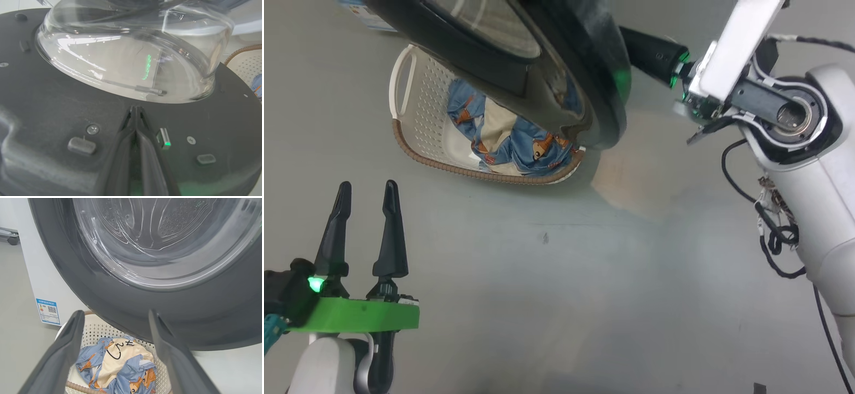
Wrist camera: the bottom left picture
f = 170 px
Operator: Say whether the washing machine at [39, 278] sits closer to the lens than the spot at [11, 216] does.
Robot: yes
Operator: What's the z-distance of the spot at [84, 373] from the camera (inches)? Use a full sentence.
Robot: The spot at [84, 373] has a depth from the camera of 17.8 in.
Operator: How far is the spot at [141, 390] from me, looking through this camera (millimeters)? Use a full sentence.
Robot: The spot at [141, 390] is at a depth of 434 mm.
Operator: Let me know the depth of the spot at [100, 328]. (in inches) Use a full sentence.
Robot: The z-distance from the camera to the spot at [100, 328] is 20.2 in.
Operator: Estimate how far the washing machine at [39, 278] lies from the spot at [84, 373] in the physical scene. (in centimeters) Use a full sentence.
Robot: The washing machine at [39, 278] lies at a distance from the spot at [84, 373] of about 28.8 cm.
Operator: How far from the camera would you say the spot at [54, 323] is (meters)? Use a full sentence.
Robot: The spot at [54, 323] has a depth from the camera of 0.557 m.
